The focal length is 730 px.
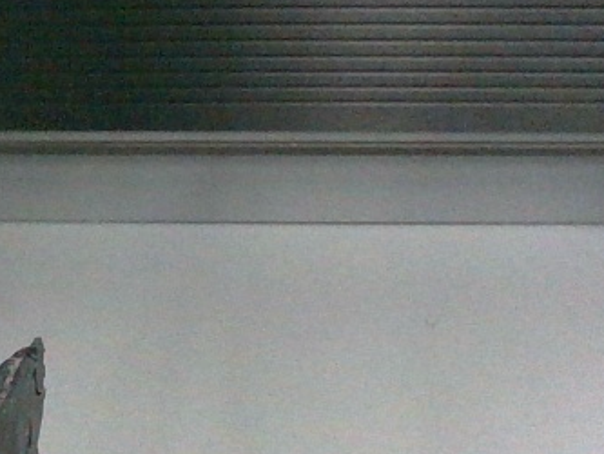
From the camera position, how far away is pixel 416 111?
3.370 feet

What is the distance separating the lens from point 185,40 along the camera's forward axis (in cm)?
97.0

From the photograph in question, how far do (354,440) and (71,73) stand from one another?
613 millimetres

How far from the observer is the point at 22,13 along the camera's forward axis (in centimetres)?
94.8

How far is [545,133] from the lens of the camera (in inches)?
41.15

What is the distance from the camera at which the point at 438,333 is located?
0.993 m

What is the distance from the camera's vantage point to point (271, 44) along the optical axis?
97.4 centimetres

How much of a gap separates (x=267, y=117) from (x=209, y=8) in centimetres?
17.3

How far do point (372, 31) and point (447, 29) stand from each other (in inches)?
3.85

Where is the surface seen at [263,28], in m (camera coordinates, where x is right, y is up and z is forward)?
(-0.051, 0.266, 0.963)

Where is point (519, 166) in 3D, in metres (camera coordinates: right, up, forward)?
(0.330, 0.093, 1.125)

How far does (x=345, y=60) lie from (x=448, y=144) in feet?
0.644

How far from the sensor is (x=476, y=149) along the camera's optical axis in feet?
3.465

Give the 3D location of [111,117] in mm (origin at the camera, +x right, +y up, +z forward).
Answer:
(-273, 158, 1029)

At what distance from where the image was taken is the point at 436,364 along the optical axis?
94.0 cm

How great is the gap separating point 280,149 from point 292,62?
0.133 meters

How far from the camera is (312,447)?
2.691 feet

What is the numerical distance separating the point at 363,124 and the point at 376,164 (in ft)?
0.348
